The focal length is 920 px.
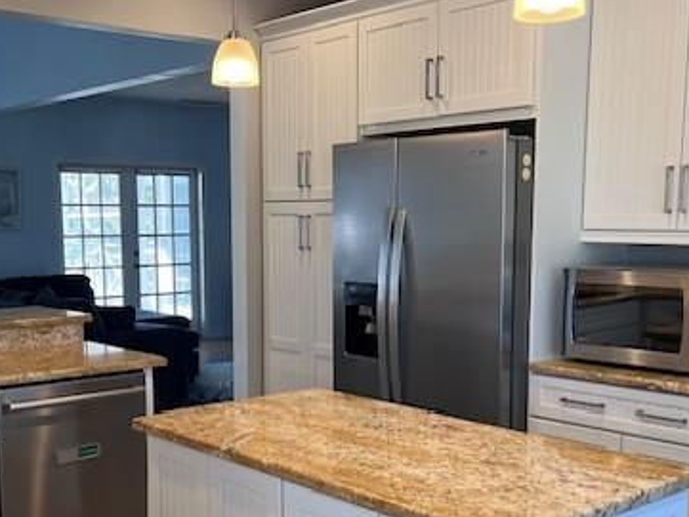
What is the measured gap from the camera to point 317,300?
166 inches

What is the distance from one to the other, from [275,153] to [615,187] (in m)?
1.63

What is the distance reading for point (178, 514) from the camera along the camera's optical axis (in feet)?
7.58

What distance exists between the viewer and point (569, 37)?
11.2ft

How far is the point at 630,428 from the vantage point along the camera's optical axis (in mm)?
3151

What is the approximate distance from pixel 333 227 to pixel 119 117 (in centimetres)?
628

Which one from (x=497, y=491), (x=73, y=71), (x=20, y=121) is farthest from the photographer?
(x=20, y=121)

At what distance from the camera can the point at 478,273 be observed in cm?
337

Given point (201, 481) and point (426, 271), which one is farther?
point (426, 271)

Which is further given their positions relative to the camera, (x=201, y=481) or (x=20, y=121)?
(x=20, y=121)

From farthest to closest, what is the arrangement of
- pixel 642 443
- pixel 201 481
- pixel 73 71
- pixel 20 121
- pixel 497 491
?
1. pixel 20 121
2. pixel 73 71
3. pixel 642 443
4. pixel 201 481
5. pixel 497 491

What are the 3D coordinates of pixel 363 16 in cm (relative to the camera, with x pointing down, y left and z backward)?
(-101, -7, -399)

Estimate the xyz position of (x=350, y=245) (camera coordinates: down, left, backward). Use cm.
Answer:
(-5, -2, -385)

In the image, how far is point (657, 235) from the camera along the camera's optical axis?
3.36 meters

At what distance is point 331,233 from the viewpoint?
13.5 feet

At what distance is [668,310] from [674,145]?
0.56 metres

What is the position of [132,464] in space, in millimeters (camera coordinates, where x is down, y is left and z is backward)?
(788, 810, -3418)

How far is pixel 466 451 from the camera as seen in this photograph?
7.01ft

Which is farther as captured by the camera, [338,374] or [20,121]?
[20,121]

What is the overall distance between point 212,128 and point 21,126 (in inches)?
84.4

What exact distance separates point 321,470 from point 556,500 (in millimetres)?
490

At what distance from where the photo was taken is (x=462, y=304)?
342 centimetres

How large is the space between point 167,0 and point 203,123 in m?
6.15
